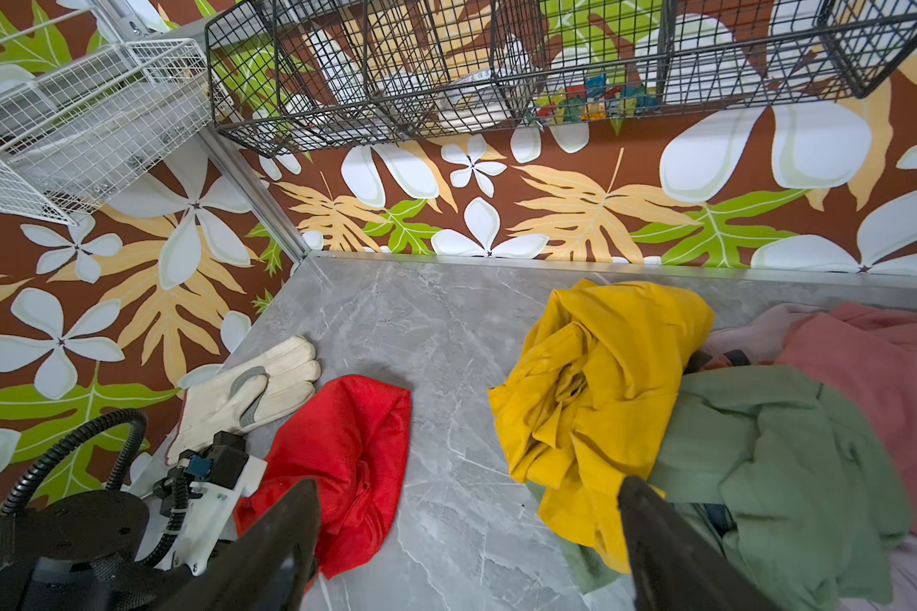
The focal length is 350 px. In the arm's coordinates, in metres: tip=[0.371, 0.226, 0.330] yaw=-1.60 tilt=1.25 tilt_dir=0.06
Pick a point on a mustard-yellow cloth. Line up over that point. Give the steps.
Mustard-yellow cloth: pixel (583, 403)
Where the gripper would land: (561, 609)
Offset right in the image ≈ 0.053 m
Offset up in the image ≈ 0.125 m
Image right, in the arm's axes = (cos(yaw), sin(yaw)) = (cos(-1.60), sin(-1.60)) = (-0.029, -1.000)
Image up, in the arm's axes = (-sin(yaw), cos(yaw)) = (1.000, -0.029)
Move = offset right × image right + offset up × image up = 0.053 × (-0.029, -1.000) + 0.125 × (1.000, -0.029) = (0.123, -0.057) m
Goal = tip + move = (0.371, 0.226) + (0.123, -0.057) = (0.494, 0.169) m
Distance to move = √(0.123² + (-0.057)²) = 0.136 m
Lined up to begin with (within 0.02 m)? 0.136 ≥ 0.02, so no
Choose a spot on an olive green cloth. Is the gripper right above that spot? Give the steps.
Olive green cloth: pixel (771, 449)
Where the gripper would land: (561, 609)
Offset right in the image ≈ 0.173 m
Offset up in the image ≈ 0.070 m
Image right, in the arm's axes = (cos(yaw), sin(yaw)) = (cos(-1.60), sin(-1.60)) = (-0.029, -1.000)
Image up, in the arm's axes = (-sin(yaw), cos(yaw)) = (1.000, -0.029)
Move = offset right × image right + offset up × image up = 0.173 × (-0.029, -1.000) + 0.070 × (1.000, -0.029) = (0.065, -0.175) m
Goal = tip + move = (0.371, 0.226) + (0.065, -0.175) = (0.436, 0.051) m
Distance to move = √(0.065² + (-0.175)²) = 0.187 m
Lined up (within 0.02 m)? 0.187 ≥ 0.02, so no
